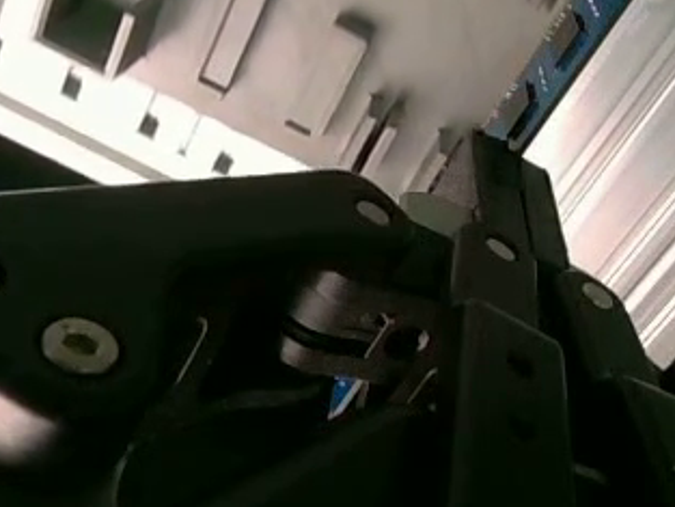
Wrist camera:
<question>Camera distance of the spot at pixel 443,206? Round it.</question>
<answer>14 cm</answer>
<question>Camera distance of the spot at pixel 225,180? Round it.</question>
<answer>11 cm</answer>
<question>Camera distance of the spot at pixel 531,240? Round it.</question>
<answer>14 cm</answer>
